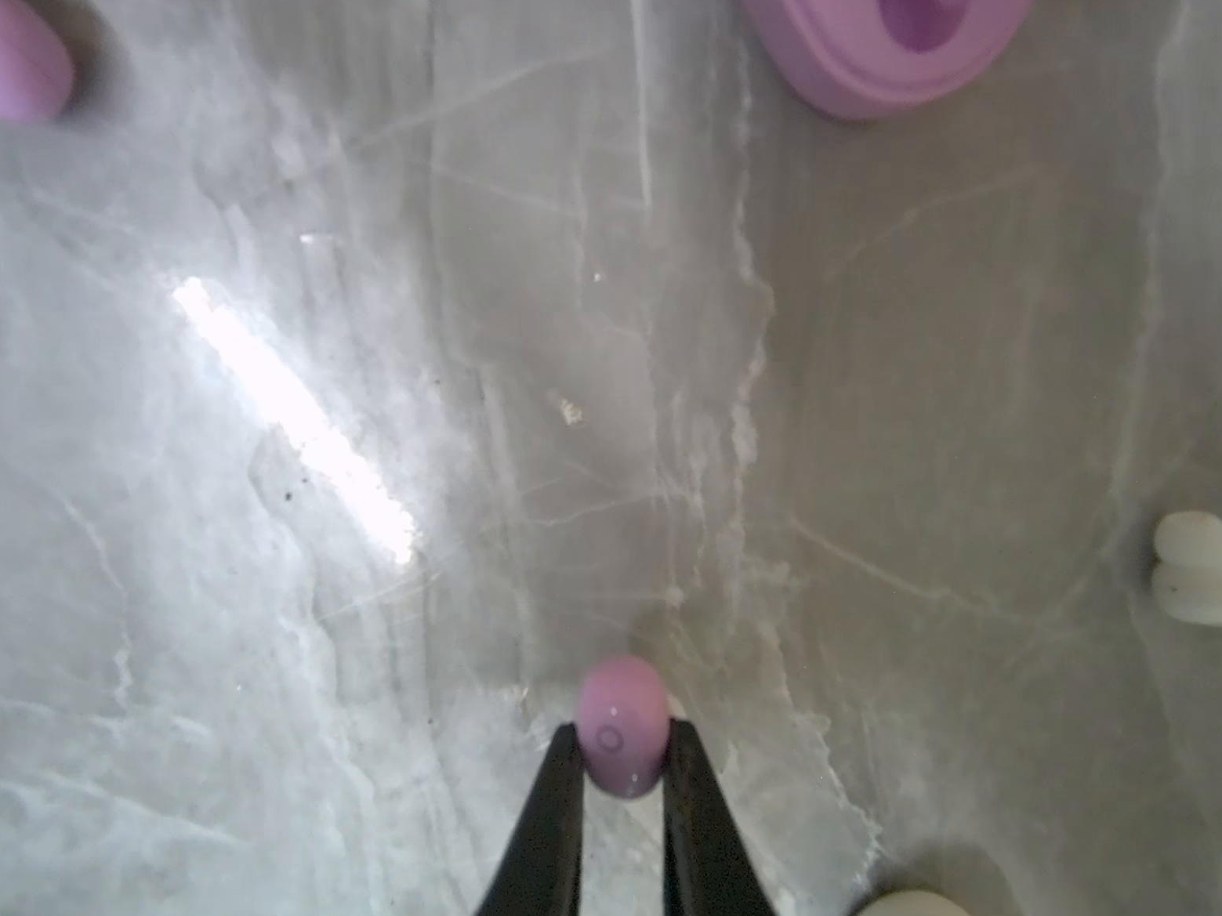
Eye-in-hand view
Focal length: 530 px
The direction from the lilac charging case at (874, 49) to the lilac-pink rounded plastic earbud at (623, 699) in the image: down or up?

Down

Would you say the lilac charging case at (874, 49) is closer to the viewer than the white glossy two-lobed earbud at (1213, 588), or farther from the viewer?

Closer

in the frame, does the lilac charging case at (874, 49) sit left or right of the white glossy two-lobed earbud at (1213, 588)?

Left

Which way, left or right, should the lilac charging case at (874, 49) be dragged across the image to reach the lilac-pink rounded plastic earbud at (623, 699)?

Left

